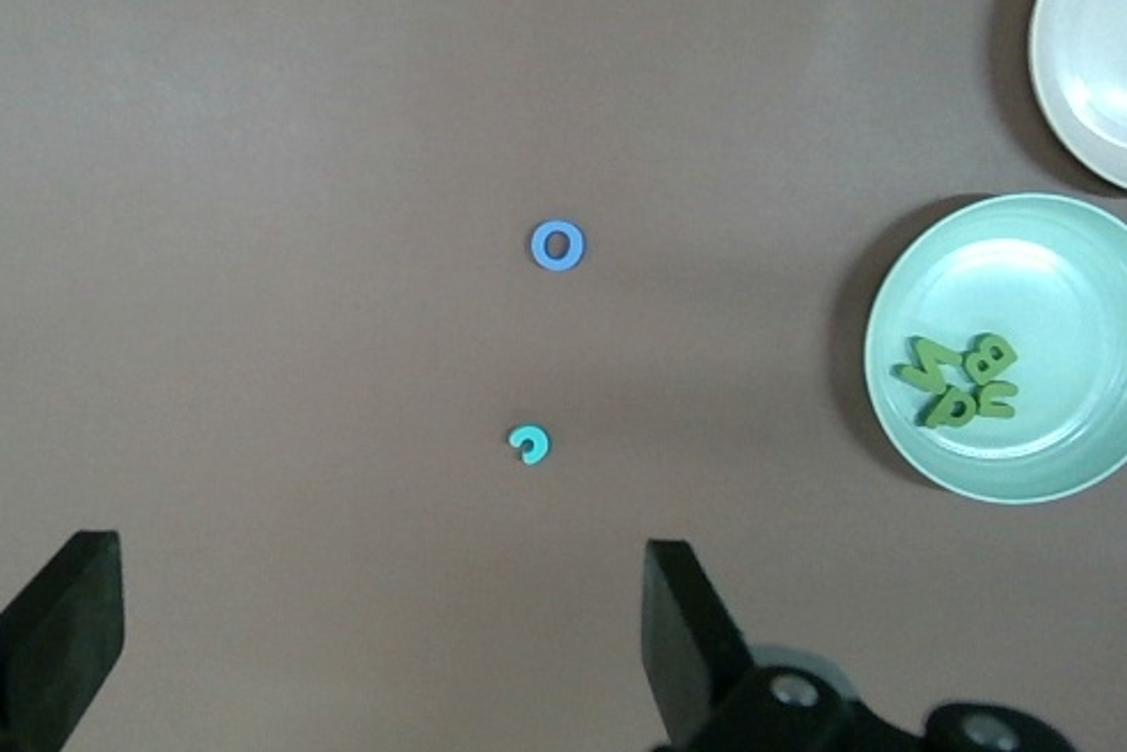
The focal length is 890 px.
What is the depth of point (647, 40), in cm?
56.5
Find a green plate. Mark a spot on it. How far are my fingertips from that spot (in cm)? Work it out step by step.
Where the fingertips would meet: at (384, 582), depth: about 16.4 cm
Green plate: at (1045, 271), depth: about 57.1 cm
Ahead = object depth - fingertip depth = 57.1 - 16.4 = 40.7 cm
Right of the fingertips: about 40.3 cm
Down from the fingertips: about -4.6 cm
Total distance = sqrt(ahead^2 + right^2 + down^2) = sqrt(40.7^2 + 40.3^2 + (-4.6)^2) = 57.5 cm
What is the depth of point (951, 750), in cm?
9.4
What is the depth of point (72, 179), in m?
0.57
